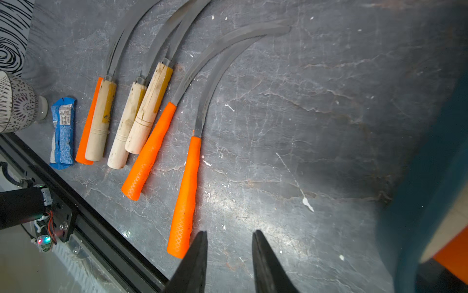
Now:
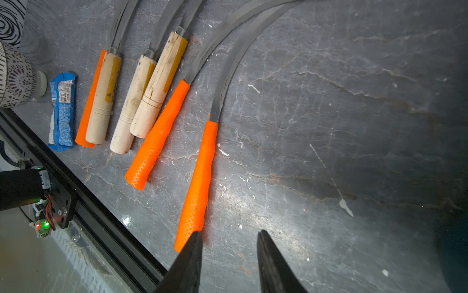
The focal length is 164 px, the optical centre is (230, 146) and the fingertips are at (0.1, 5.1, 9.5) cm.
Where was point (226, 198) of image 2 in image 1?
[211, 203]
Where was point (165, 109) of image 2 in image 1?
[156, 127]
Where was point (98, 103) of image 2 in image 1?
[96, 125]
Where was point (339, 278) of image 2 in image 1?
[307, 266]
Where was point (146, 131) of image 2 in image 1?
[139, 148]
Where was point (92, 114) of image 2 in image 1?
[91, 135]
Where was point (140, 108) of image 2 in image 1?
[133, 128]
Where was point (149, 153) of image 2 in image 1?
[143, 167]
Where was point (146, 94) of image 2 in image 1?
[138, 116]
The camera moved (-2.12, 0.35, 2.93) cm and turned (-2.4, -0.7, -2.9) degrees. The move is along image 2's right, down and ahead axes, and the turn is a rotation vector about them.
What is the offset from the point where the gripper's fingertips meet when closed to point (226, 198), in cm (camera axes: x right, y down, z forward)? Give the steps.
Same point in image 1: (211, 203)
Lens distortion: small
Corrected for the turn = (211, 203) rotated by (2.4, 0.7, 2.9) degrees = (211, 194)
Shift in x = 211 − 226 = -15 px
Pixels from centre = 211 − 230 = -19 px
Depth = (focal length × move right − pixels from centre × move ahead) / shift = (164 × (-2.12) − (-19) × 2.93) / (-15) = (-347.68 − (-55.67)) / (-15) = -292.01 / (-15) = 19.5 cm
Right of the camera ≈ -0.4 cm
Down from the camera ≈ 5.8 cm
From the fingertips = (right, down, depth) − fingertips = (-0.4, 5.8, 19.5) − (0.1, 5.1, 9.5) = (-0.5, 0.7, 10.0) cm
Between the fingers? no
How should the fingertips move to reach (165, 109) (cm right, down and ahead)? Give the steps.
Same point in image 1: (156, 127)
Lens distortion: small
Corrected for the turn = (156, 127) rotated by (2.4, 0.7, 2.9) degrees = (159, 116)
Shift in y = 116 − 109 = 7 px, too small to triangulate
Estimated depth ≈ 20.2 cm
Right of the camera ≈ -7.9 cm
Down from the camera ≈ -4.3 cm
From the fingertips = (right, down, depth) − fingertips = (-7.9, -4.3, 20.2) − (0.1, 5.1, 9.5) = (-8.0, -9.4, 10.7) cm
Between the fingers? no
